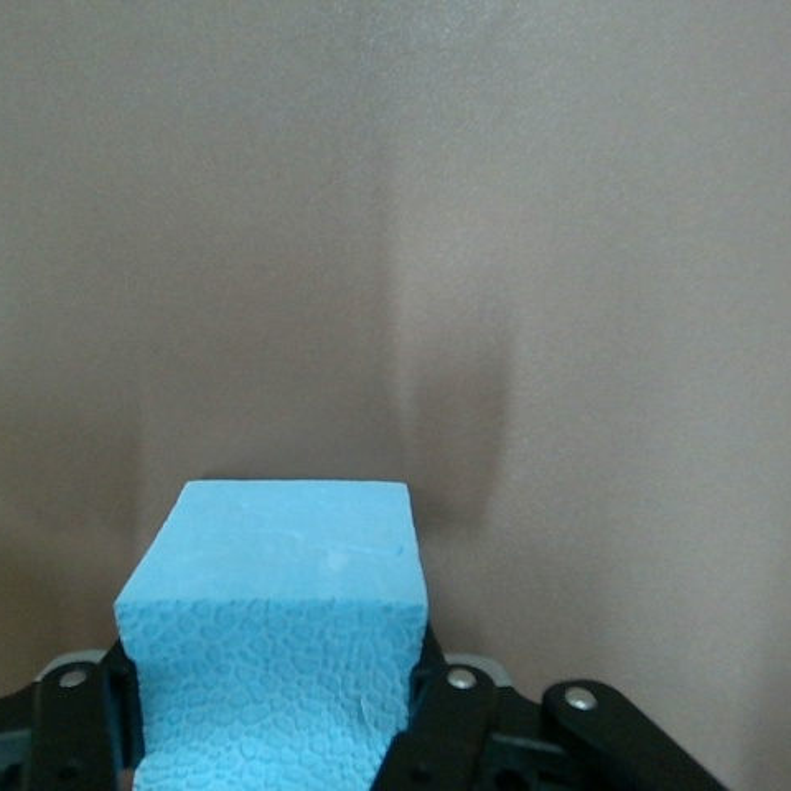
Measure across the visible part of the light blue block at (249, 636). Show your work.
Physical size ≈ 5.8 cm
Edge pixels: (121, 636), (422, 636)
Size in pixels = 422 - 121 = 301 px
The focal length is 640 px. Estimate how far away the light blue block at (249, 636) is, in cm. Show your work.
Depth = focal length × physical size / size in pixels = 640 × 5.8 / 301 = 12.3 cm
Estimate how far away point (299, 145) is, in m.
0.156
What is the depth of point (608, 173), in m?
0.152
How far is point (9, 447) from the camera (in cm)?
17.7
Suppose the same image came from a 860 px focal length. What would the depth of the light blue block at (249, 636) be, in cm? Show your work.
Depth = focal length × physical size / size in pixels = 860 × 5.8 / 301 = 16.6 cm
